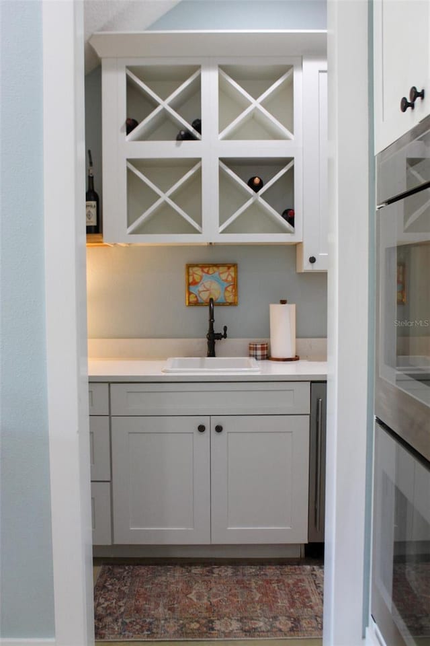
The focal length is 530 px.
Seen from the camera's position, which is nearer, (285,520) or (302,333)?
(285,520)

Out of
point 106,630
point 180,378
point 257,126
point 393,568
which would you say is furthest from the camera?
point 257,126

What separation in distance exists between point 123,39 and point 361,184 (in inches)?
63.4

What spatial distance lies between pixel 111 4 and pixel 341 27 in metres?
1.44

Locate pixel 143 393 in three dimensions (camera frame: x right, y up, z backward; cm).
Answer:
(-32, -32, -237)

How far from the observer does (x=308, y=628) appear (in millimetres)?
1946

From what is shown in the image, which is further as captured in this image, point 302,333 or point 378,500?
point 302,333

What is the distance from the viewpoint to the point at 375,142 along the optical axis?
144cm

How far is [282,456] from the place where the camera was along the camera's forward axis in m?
2.38

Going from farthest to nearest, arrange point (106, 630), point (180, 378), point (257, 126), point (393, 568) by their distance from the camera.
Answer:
1. point (257, 126)
2. point (180, 378)
3. point (106, 630)
4. point (393, 568)

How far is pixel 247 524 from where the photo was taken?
2391mm

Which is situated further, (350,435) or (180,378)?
(180,378)

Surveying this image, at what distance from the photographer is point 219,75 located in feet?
8.50

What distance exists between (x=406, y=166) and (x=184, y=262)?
5.88 feet

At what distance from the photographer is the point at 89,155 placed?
2.82 metres

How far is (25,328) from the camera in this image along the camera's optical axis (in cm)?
149

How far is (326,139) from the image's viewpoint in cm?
258

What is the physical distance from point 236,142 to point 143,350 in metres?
1.18

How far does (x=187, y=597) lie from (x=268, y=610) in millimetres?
329

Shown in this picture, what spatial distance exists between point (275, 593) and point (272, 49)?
7.91ft

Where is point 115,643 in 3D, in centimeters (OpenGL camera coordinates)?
(-35, -112, -187)

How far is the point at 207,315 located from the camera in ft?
9.62

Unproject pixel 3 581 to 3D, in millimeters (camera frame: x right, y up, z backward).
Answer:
(-611, -747, -1541)
